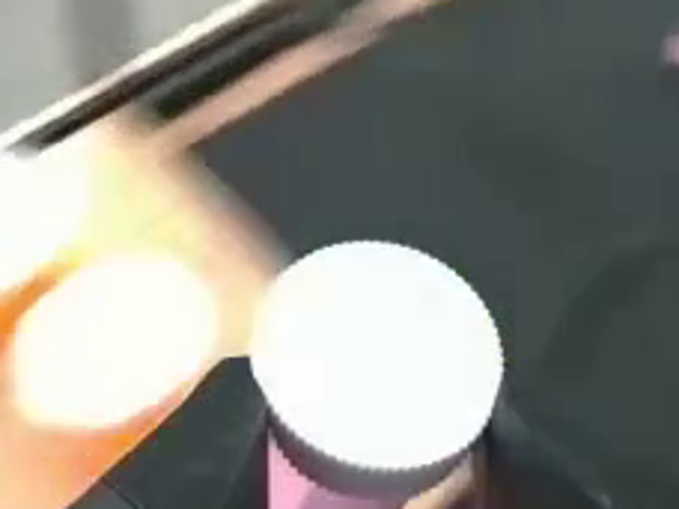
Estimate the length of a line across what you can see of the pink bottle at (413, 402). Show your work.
Real size ≈ 2.2 cm
Edges: (270, 416), (499, 395)
Size in pixels = sqrt((499 - 270)^2 + (416 - 395)^2) = 230 px
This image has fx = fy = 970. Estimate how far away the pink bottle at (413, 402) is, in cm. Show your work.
Depth = focal length * real size / size in pixels = 970 * 2.2 / 230 = 9.3 cm
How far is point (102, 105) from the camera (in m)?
0.42
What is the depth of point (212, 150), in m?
0.43
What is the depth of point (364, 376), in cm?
9.3
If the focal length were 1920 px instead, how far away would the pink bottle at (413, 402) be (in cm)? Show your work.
Depth = focal length * real size / size in pixels = 1920 * 2.2 / 230 = 18.4 cm
